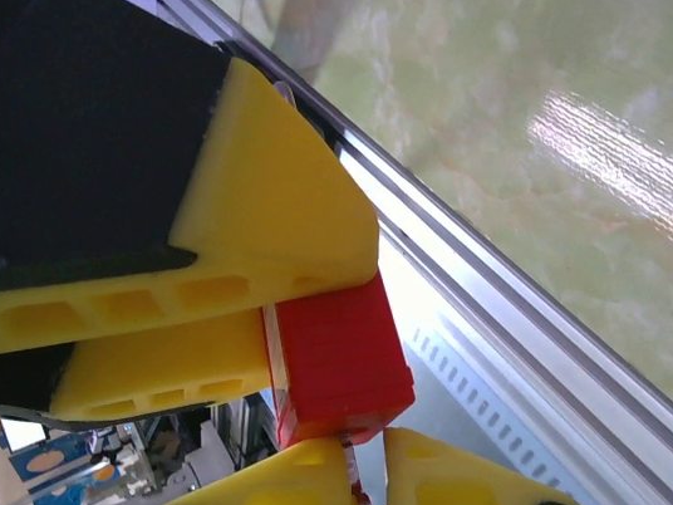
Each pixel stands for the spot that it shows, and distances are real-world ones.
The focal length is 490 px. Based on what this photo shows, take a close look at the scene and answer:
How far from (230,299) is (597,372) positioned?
260 mm

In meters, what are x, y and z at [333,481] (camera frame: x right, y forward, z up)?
(0.000, 0.070, -0.033)

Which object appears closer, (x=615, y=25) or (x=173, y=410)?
(x=173, y=410)

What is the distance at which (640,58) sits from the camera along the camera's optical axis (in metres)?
0.21

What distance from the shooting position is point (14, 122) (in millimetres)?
64

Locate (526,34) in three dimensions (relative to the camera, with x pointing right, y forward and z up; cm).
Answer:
(9.7, 24.7, 11.2)

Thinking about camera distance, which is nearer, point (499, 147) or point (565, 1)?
point (565, 1)

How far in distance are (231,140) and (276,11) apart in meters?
0.41

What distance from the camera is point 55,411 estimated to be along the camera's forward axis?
0.10 m

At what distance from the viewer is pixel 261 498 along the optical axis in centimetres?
7.1

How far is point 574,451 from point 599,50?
0.23 meters

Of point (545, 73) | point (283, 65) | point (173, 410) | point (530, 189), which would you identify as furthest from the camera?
point (283, 65)

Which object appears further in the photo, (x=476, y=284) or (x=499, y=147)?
(x=476, y=284)

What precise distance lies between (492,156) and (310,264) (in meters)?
0.24

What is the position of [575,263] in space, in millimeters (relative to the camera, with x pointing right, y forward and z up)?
(130, 259, -6)

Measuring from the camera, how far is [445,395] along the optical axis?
0.39 metres

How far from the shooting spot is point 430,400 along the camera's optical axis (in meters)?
0.41

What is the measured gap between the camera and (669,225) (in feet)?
0.70

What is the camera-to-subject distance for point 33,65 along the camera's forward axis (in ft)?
0.23

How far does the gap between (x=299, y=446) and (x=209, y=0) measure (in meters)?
0.57

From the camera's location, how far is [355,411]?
0.08 meters

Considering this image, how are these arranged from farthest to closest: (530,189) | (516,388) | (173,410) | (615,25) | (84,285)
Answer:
(516,388)
(530,189)
(615,25)
(173,410)
(84,285)

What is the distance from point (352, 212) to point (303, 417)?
34 millimetres
